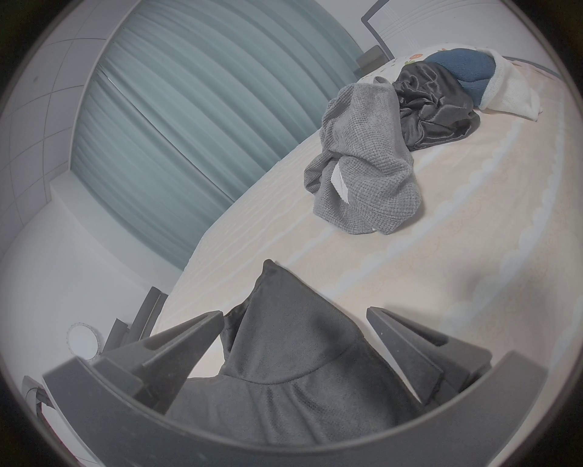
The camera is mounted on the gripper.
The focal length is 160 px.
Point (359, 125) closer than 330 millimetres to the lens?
Yes
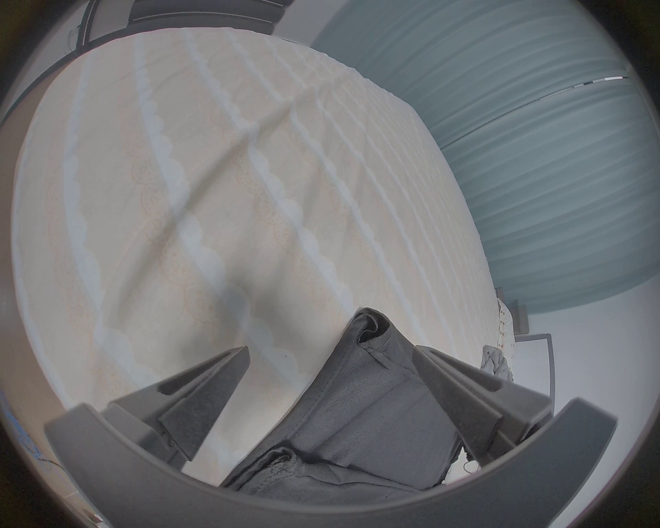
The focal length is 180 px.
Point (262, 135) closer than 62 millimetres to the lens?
No
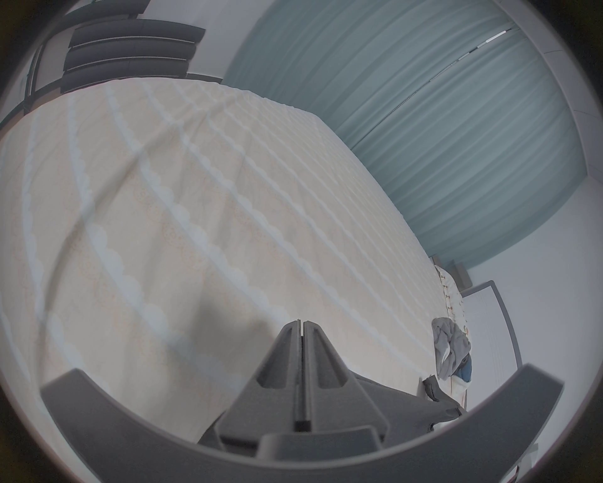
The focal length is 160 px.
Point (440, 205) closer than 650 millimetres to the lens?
No
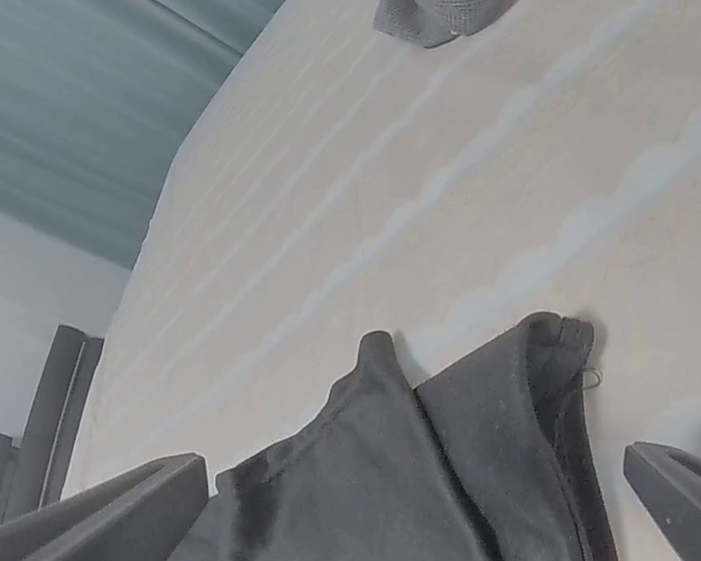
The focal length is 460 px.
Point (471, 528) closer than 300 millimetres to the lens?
Yes
